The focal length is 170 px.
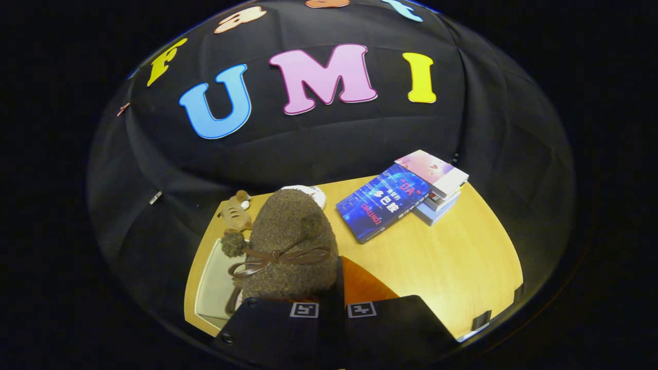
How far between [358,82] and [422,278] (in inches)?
28.88

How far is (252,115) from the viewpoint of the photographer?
52.4 cm

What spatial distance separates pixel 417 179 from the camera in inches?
18.53

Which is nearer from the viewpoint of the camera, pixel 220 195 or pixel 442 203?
pixel 442 203

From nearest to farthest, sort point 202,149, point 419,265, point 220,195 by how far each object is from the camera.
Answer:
point 419,265 → point 202,149 → point 220,195

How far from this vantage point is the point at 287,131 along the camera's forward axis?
592 mm

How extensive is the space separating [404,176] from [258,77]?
25.57 inches

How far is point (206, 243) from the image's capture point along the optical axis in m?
0.544

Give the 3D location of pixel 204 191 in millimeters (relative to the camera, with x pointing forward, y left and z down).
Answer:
(758, 727, 3)

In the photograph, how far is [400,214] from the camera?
1.400 ft

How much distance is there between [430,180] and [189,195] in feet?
3.931

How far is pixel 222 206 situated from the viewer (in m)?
0.729

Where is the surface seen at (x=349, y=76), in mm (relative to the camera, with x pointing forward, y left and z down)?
(469, -60, -476)

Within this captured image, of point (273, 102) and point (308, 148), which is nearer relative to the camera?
point (273, 102)

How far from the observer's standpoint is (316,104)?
0.534 metres

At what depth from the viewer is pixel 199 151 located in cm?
58.7

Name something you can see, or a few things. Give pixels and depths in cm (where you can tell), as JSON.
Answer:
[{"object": "small tan plush toy", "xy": [235, 211], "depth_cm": 57.5}, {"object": "pom-pom", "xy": [234, 243]}, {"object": "blue book", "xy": [382, 203], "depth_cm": 46.9}, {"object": "glossy brown ribbon bow", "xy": [278, 258]}, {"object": "fuzzy brown shoe", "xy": [290, 241]}, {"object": "pale wooden table", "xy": [453, 257], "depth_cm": 33.4}]

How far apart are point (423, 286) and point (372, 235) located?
21.5 centimetres
